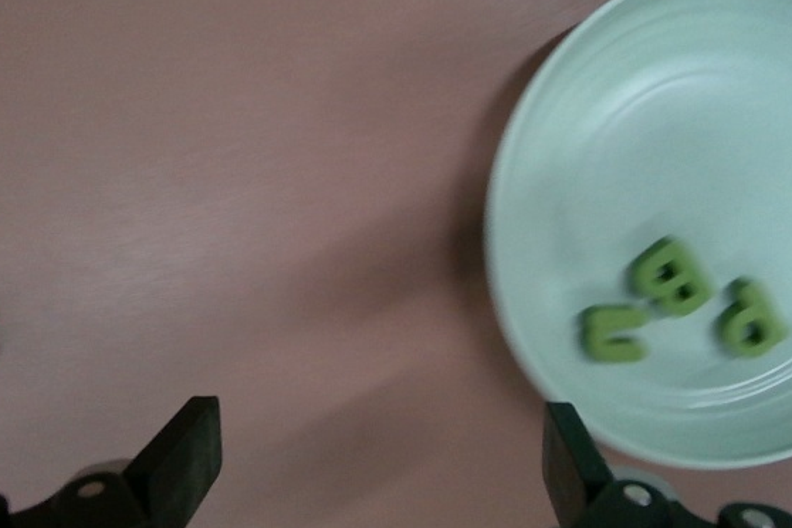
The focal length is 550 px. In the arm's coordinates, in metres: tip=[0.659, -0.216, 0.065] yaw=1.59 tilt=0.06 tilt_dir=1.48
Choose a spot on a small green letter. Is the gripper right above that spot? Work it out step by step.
Small green letter: pixel (666, 274)
Spot straight below the gripper: (383, 352)
Offset right in the picture: about 0.119 m
Offset up in the picture: about 0.032 m
Picture right, in the arm's axes = (cos(yaw), sin(yaw)) = (cos(1.59), sin(1.59)) = (-0.019, 1.000)
Picture up, in the arm's axes = (-sin(yaw), cos(yaw)) = (-1.000, -0.019)
Move = offset right * picture right + offset up * picture up = 0.119 * (-0.019, 1.000) + 0.032 * (-1.000, -0.019) = (-0.034, 0.118) m
Goal = tip + move = (0.659, -0.216) + (-0.034, 0.118) = (0.625, -0.098) m
Length of the move = sqrt((-0.034)^2 + 0.118^2) = 0.123 m
Lined up (within 0.02 m)? 0.123 >= 0.02, so no
